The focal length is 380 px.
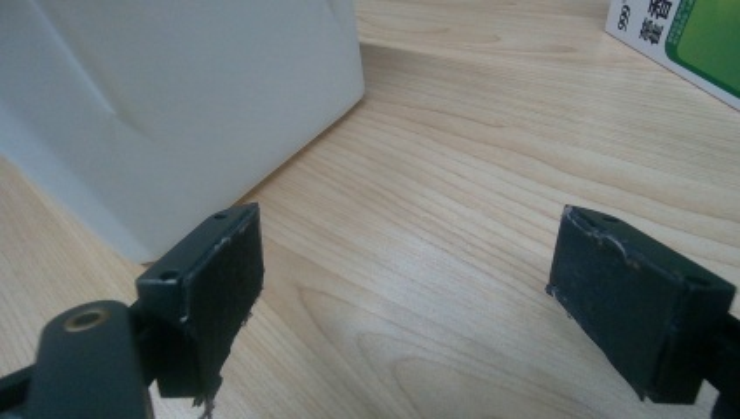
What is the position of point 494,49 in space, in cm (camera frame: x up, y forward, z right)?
(10.7, 25.4, 8.4)

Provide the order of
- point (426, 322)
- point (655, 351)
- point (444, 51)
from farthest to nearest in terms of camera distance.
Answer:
point (444, 51), point (426, 322), point (655, 351)

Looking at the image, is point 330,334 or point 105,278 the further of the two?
point 105,278

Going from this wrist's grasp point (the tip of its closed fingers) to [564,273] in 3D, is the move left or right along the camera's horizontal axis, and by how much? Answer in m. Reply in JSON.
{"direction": "right", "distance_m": 0.039}

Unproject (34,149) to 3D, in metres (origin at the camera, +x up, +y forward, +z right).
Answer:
(0.017, 0.108, -0.096)

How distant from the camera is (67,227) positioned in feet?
0.630

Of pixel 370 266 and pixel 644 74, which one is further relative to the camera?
pixel 644 74

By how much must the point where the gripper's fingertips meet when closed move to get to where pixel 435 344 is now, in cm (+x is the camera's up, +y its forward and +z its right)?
(-3.7, 1.1, 1.3)

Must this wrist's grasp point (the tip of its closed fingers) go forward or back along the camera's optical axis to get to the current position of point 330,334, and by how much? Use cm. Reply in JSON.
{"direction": "forward", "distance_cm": 1.9}

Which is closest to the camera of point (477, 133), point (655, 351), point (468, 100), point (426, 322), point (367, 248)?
point (655, 351)

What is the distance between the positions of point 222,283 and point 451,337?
0.078 m

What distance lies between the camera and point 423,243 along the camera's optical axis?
15.2 centimetres

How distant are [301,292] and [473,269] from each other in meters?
0.065

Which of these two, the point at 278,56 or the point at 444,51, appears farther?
the point at 444,51

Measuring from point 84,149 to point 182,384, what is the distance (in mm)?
89

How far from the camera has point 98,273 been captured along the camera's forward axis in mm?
167

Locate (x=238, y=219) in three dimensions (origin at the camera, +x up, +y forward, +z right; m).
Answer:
(-0.002, 0.087, -0.030)

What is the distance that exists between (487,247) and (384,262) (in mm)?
40

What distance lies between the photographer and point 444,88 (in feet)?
0.755

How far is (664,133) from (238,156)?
195 mm

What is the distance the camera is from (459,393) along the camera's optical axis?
0.112m

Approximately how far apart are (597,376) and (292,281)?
106 millimetres

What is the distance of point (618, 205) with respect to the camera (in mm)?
150

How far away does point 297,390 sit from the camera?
0.391 ft

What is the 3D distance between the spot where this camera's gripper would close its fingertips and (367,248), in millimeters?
44

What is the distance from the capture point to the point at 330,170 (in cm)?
19.3

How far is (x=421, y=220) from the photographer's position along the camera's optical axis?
0.526 feet
